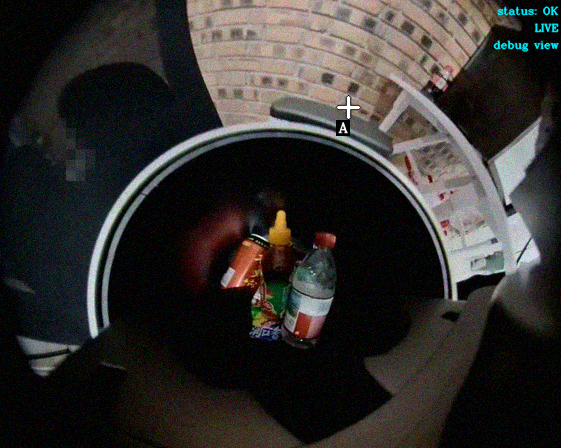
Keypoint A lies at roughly 368 millimeters from the camera.
